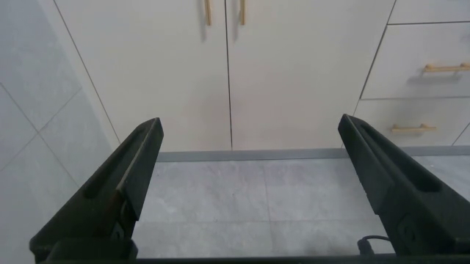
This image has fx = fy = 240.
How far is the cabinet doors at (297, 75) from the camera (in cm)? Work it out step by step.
Real size ≈ 39.7 cm
Edge pixels: (229, 75), (368, 75)
Size in the image = 368 − 229 = 139 px
Distance = focal length × real size ÷ size in the image = 240 × 39.7 ÷ 139 = 68.5 cm
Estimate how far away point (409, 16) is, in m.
0.570
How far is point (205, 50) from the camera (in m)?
0.623
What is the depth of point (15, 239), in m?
0.475
